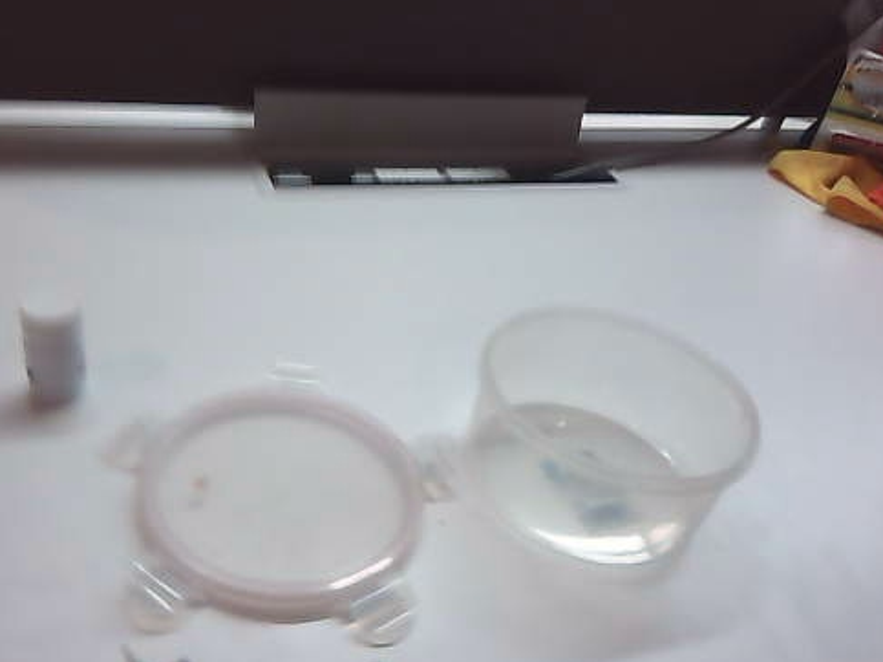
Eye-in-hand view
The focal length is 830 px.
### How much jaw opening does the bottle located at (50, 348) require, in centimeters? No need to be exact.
Looks like 3 cm.

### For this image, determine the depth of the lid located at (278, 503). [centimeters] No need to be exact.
46 cm.

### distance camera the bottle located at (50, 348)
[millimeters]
Somewhere near 475 mm.

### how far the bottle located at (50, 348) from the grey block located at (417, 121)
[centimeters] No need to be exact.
That's roughly 51 cm.

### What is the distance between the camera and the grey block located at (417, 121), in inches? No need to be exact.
34 in from the camera.

